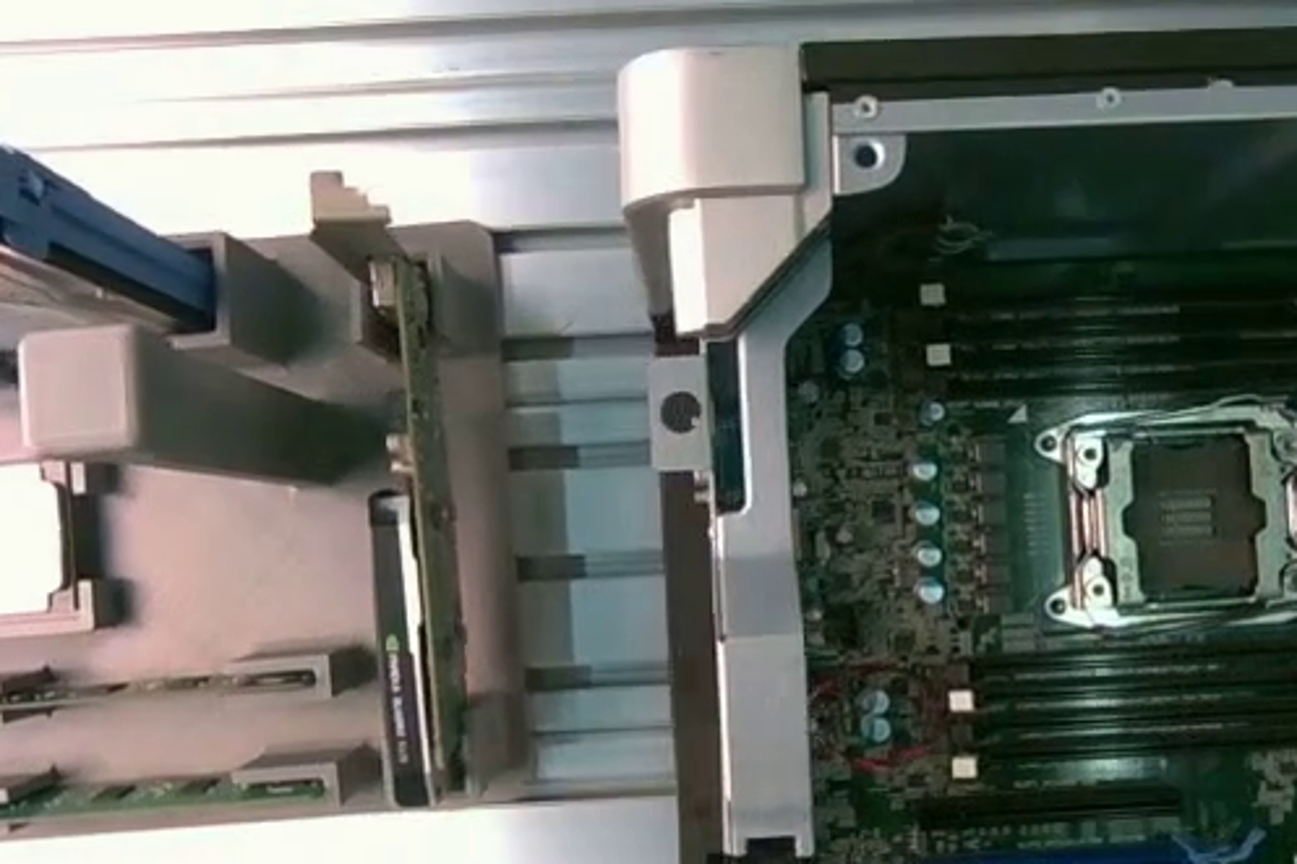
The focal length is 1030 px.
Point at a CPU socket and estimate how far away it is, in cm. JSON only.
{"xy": [1186, 499], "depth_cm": 35.3}
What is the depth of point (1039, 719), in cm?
35.0
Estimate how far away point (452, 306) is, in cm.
34.8
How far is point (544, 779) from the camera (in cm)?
36.8
